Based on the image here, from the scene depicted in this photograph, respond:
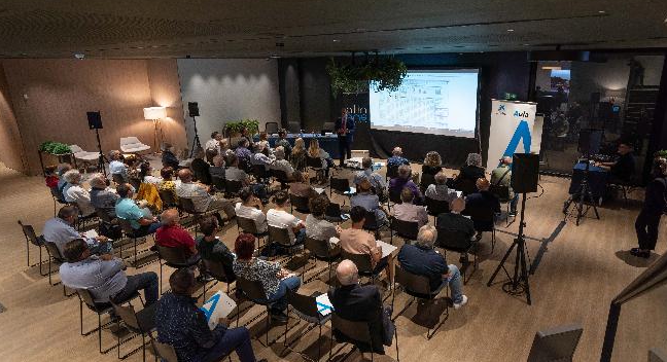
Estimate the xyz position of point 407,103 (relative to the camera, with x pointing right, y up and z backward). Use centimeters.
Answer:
(227, 239, -1251)

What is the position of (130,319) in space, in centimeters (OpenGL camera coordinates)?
(-195, -133, -394)

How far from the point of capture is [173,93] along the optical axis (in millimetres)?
13953

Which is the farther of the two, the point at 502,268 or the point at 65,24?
the point at 502,268

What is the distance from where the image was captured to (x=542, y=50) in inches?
330

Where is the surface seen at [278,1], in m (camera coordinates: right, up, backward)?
(-0.31, 1.02, -2.33)

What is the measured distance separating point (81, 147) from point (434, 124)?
11.3 meters

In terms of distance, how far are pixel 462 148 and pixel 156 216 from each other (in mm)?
8392

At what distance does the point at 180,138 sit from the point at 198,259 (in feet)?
32.7

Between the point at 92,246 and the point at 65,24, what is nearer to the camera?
the point at 65,24

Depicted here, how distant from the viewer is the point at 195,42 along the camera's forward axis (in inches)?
217

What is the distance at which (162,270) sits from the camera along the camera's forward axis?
6.23 metres

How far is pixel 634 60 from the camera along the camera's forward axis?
373 inches

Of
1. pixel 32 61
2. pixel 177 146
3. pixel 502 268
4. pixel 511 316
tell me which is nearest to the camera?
pixel 511 316

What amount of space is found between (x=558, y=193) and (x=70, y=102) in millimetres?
14274

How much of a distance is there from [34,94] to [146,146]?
331cm

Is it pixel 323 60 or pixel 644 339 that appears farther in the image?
pixel 323 60

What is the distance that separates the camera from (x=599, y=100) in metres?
10.2

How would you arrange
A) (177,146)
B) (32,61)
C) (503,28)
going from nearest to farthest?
(503,28), (32,61), (177,146)

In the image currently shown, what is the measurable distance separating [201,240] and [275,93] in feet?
38.6

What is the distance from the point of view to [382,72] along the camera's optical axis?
30.1 ft

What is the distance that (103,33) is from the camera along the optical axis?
4.06 metres

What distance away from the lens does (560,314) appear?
497cm
